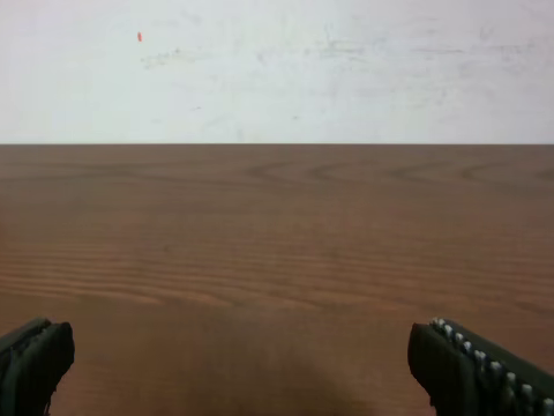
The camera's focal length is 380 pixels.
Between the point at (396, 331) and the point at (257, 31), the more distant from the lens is the point at (257, 31).
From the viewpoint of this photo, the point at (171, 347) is 280 millimeters away.
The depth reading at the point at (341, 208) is 453 millimeters.
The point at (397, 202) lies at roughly 466 millimeters from the camera.
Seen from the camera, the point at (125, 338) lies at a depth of 285 millimeters.
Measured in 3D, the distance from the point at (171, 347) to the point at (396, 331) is 176 millimeters.
